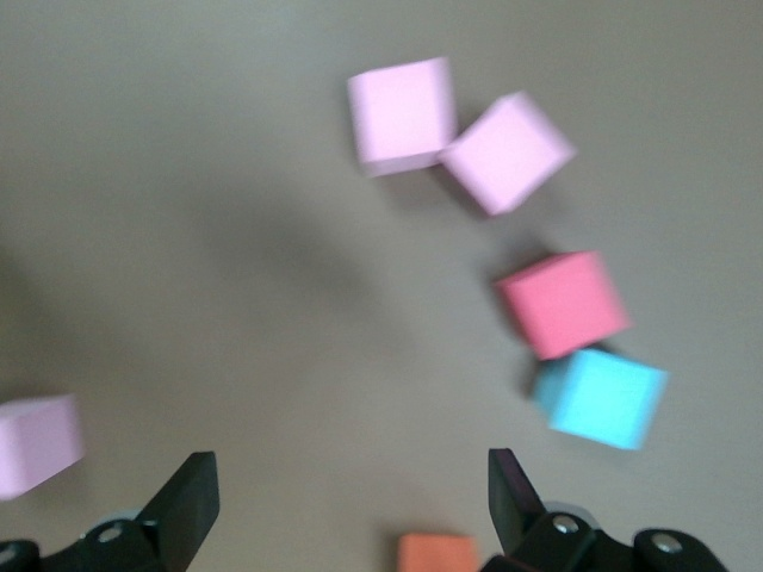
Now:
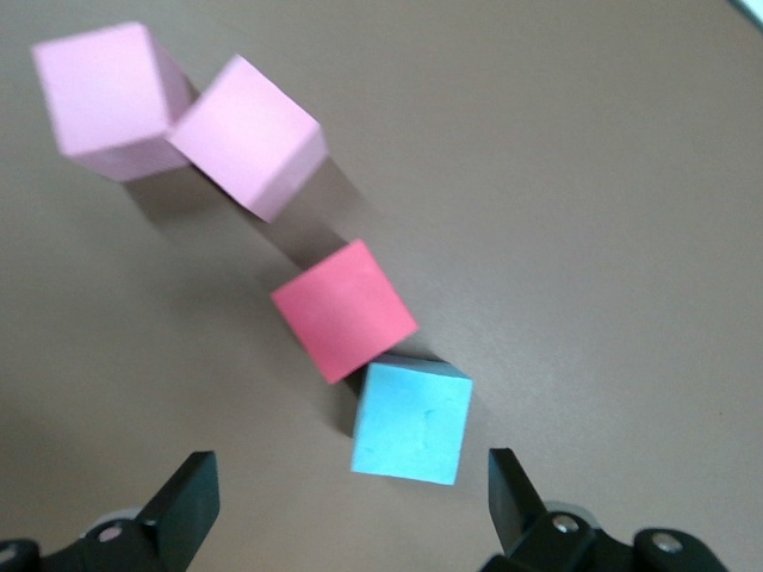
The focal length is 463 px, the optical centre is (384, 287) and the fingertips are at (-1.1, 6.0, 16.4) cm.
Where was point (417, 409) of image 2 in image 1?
[614, 389]
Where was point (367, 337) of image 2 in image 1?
[586, 328]
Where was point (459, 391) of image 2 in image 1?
[654, 379]
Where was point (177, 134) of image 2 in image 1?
[449, 152]
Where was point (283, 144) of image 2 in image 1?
[534, 167]
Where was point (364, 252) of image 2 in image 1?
[597, 260]
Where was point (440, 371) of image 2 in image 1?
[639, 361]
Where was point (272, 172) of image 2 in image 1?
[521, 187]
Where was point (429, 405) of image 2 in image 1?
[624, 387]
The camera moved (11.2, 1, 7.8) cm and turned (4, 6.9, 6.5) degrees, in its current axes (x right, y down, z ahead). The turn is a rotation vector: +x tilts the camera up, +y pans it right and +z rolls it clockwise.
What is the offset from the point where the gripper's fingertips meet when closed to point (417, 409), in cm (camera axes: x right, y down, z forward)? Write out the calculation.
Same point in image 1: (614, 389)
Lens distortion: small
With the camera's turn undone = (614, 389) rotated by (-4, -6.9, -6.5) degrees = (562, 394)
Parallax in x = 562 - 417 = 145 px
Pixels from centre = 562 - 384 = 178 px
Depth = (focal length * move right - pixels from centre * move ahead) / parallax = (463 * 11.2 - 178 * 7.8) / 145 = (5185.6 - 1388.4) / 145 = 3797.2 / 145 = 26.2 cm
Right of the camera = (x - centre x) * depth / focal length = (417 - 384) * 26.2 / 463 = 1.9 cm
Down from the camera = (y - centre y) * depth / focal length = (409 - 287) * 26.2 / 463 = 6.9 cm
Offset = (right, down, depth) - fingertips = (1.9, 6.9, 26.2) - (-1.1, 6.0, 16.4) = (3.0, 0.9, 9.8) cm
Between the fingers? no
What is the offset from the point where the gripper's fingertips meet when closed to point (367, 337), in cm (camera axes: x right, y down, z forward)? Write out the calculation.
Same point in image 1: (586, 328)
Lens distortion: small
With the camera's turn undone = (586, 328) rotated by (-4, -6.9, -6.5) degrees = (529, 339)
Parallax in x = 529 - 367 = 162 px
Pixels from centre = 529 - 384 = 145 px
Depth = (focal length * move right - pixels from centre * move ahead) / parallax = (463 * 11.2 - 145 * 7.8) / 162 = (5185.6 - 1131) / 162 = 4054.6 / 162 = 25.0 cm
Right of the camera = (x - centre x) * depth / focal length = (367 - 384) * 25.0 / 463 = -0.9 cm
Down from the camera = (y - centre y) * depth / focal length = (337 - 287) * 25.0 / 463 = 2.7 cm
Offset = (right, down, depth) - fingertips = (-0.9, 2.7, 25.0) - (-1.1, 6.0, 16.4) = (0.2, -3.3, 8.6) cm
Between the fingers? no
